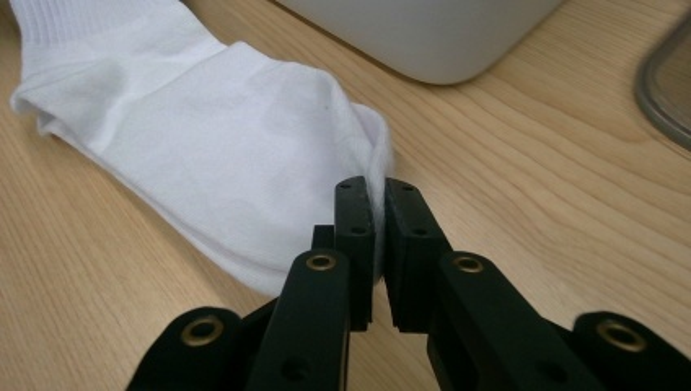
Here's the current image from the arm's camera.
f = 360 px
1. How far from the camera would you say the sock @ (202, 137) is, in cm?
Roughly 15.0cm
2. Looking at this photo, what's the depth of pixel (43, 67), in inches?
Roughly 6.9in
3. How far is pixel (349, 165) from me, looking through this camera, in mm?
Roughly 118mm
